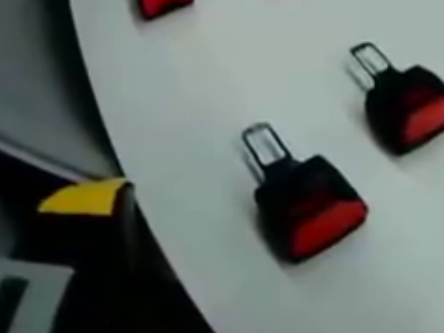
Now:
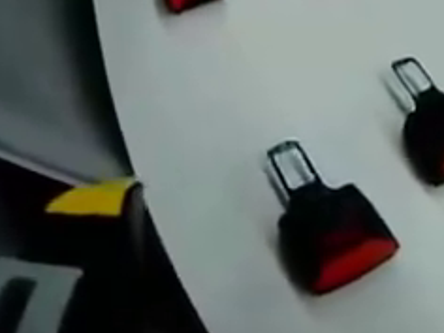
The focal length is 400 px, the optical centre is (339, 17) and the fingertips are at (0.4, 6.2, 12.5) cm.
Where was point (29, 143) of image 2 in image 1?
[25, 137]
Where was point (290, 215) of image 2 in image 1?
[265, 188]
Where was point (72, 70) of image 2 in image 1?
[58, 75]
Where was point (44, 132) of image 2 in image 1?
[38, 128]
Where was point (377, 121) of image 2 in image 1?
[339, 100]
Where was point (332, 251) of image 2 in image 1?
[305, 217]
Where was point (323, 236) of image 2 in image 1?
[296, 205]
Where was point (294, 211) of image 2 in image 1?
[268, 185]
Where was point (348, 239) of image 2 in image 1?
[320, 205]
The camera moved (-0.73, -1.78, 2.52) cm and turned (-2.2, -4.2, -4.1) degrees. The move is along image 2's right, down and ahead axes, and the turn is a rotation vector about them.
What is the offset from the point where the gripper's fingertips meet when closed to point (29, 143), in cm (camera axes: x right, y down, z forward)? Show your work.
Match in image 1: (25, 137)
Lens distortion: too large to triangulate
Depth by eye ≈ 14.9 cm
Right of the camera ≈ -15.6 cm
Down from the camera ≈ 6.4 cm
Offset = (right, down, depth) - fingertips = (-15.6, 6.4, 14.9) - (0.4, 6.2, 12.5) = (-16.0, 0.2, 2.4) cm
Is that point where the fingertips would close? no
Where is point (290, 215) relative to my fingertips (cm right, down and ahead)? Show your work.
Match in image 1: (265, 188)
Lens distortion: too large to triangulate
Depth by eye ≈ 18.3 cm
Right of the camera ≈ -2.5 cm
Down from the camera ≈ 10.0 cm
Offset = (right, down, depth) - fingertips = (-2.5, 10.0, 18.3) - (0.4, 6.2, 12.5) = (-2.9, 3.8, 5.8) cm
Is that point where the fingertips would close? no
